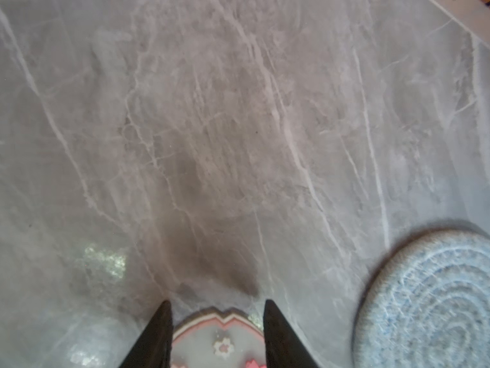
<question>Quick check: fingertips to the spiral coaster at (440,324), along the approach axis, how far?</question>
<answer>0.4 in</answer>
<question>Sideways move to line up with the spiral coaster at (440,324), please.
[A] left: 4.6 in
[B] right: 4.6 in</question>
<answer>[B] right: 4.6 in</answer>
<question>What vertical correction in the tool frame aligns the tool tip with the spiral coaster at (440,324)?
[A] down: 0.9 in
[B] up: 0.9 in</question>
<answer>[A] down: 0.9 in</answer>
